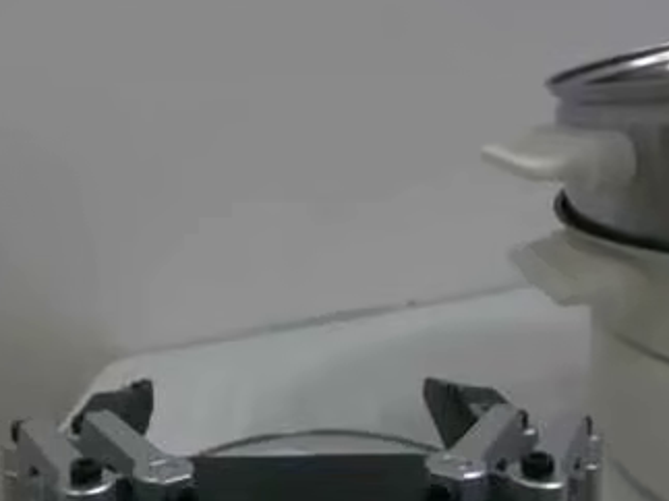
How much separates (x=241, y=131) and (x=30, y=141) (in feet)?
0.71

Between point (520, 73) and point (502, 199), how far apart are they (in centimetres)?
12.2

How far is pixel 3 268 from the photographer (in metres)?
0.69

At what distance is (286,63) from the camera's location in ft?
2.13

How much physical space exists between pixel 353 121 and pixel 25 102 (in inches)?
12.93

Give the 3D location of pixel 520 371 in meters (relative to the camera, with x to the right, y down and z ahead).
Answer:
(0.141, 0.093, 0.546)

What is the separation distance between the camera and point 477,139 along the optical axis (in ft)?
2.23

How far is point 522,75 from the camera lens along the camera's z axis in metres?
0.66

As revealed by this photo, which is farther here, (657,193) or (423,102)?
(423,102)

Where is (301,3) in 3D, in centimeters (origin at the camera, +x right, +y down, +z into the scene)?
(-3.2, -23.3, 63.7)

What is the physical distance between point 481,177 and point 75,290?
0.44m

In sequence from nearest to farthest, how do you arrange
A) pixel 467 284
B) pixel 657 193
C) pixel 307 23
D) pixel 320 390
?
pixel 657 193 → pixel 320 390 → pixel 307 23 → pixel 467 284

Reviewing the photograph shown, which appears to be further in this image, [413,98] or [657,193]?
[413,98]

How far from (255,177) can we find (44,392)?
1.125 ft

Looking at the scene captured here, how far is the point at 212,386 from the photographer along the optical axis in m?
0.60

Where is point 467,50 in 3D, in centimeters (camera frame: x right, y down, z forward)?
(12.3, -18.9, 65.6)

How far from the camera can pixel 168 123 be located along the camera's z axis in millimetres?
661

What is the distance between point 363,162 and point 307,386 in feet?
0.76

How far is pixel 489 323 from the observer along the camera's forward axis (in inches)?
25.15

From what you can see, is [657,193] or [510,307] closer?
[657,193]

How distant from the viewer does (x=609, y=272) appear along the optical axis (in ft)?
1.08

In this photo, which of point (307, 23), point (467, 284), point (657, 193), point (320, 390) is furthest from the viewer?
point (467, 284)

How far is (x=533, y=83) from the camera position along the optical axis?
2.188 feet
